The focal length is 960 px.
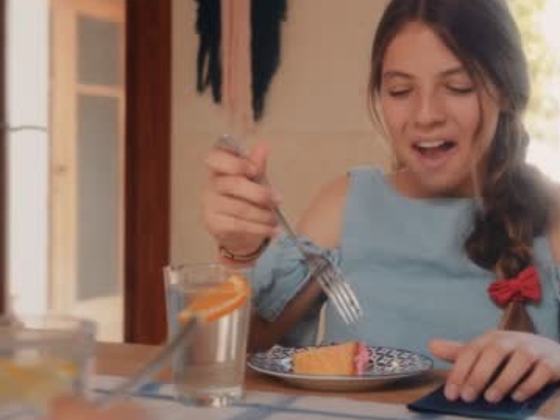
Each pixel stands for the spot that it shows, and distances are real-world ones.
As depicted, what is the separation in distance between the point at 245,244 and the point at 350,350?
35cm

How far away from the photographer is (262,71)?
9.49ft

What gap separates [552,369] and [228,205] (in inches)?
17.8

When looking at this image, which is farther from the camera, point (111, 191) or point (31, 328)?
point (111, 191)

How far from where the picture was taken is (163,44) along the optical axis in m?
3.02

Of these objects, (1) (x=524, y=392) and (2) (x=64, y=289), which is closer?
(1) (x=524, y=392)

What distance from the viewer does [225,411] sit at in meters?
0.88

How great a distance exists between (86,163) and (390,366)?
507 centimetres

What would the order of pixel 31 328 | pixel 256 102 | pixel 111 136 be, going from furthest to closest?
1. pixel 111 136
2. pixel 256 102
3. pixel 31 328

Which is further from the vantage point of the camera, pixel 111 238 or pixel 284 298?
pixel 111 238

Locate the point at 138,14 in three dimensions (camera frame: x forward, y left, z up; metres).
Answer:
(3.05, 0.45, 0.62)

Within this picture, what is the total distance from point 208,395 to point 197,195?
83.1 inches

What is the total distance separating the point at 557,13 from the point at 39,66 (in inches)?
124

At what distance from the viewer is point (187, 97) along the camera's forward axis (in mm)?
3009

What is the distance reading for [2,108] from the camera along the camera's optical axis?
3.36 m

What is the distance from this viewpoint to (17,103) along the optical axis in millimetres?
4982

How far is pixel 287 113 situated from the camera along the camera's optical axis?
113 inches

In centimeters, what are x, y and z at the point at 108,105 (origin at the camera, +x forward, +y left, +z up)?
(603, 107, 65)

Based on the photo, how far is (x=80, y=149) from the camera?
5.83 meters

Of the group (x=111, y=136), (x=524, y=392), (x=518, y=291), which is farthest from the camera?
(x=111, y=136)

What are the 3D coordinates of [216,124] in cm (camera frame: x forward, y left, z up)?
(297, 20, 26)

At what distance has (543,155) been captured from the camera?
2.84 m

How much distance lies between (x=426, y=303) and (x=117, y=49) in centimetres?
473
